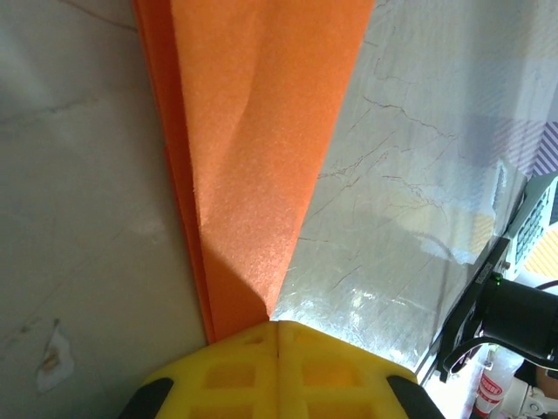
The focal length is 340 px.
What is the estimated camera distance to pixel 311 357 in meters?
0.071

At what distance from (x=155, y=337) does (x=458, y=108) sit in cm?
16.9

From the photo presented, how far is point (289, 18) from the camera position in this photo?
6.6cm

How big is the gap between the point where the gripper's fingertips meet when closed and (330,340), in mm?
20

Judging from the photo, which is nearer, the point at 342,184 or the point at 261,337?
the point at 261,337

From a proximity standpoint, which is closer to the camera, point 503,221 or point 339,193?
point 339,193

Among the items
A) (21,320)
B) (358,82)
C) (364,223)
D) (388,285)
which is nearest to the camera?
(21,320)

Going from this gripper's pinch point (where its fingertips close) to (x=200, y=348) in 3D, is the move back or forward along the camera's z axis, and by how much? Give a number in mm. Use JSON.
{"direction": "back", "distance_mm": 17}

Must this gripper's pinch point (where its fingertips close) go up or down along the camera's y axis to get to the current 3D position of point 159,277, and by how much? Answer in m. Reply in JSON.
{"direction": "up", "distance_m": 0.023}

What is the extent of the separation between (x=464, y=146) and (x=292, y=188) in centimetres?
15.4

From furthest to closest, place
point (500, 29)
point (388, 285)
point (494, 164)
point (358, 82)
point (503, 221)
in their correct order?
point (503, 221)
point (494, 164)
point (500, 29)
point (388, 285)
point (358, 82)

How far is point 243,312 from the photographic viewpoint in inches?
3.22

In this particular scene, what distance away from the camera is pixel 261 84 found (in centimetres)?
6.6

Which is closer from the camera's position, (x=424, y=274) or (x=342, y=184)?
(x=342, y=184)

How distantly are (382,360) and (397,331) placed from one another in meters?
0.130

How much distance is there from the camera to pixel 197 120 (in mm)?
58

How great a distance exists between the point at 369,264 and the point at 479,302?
267 millimetres

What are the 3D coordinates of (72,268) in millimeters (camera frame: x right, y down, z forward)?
(-30, 9, 51)

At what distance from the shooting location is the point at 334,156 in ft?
0.315

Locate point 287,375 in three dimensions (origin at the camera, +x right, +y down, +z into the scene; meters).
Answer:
(0.002, 0.031, 0.064)

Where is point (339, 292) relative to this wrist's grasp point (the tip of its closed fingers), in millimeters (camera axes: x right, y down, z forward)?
(22, -6, 28)

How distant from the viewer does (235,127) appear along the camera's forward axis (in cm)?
6.4

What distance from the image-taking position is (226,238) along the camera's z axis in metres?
0.071

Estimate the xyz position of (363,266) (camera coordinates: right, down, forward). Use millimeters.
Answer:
(34, 21, 130)

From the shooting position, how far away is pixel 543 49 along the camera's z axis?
0.980ft

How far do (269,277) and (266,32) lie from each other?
5.4cm

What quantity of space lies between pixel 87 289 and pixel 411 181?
129 millimetres
